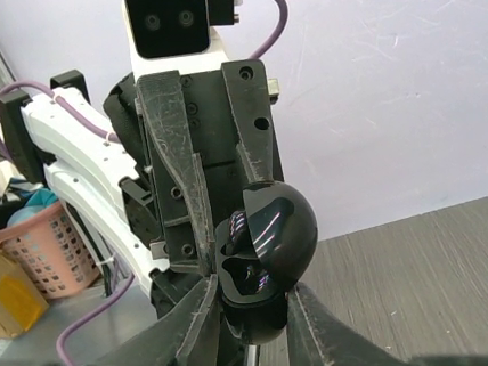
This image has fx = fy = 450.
Looking at the pink basket and the glossy black round charging case, the one further back is the pink basket.
The longest side of the glossy black round charging case is approximately 4.8 cm.
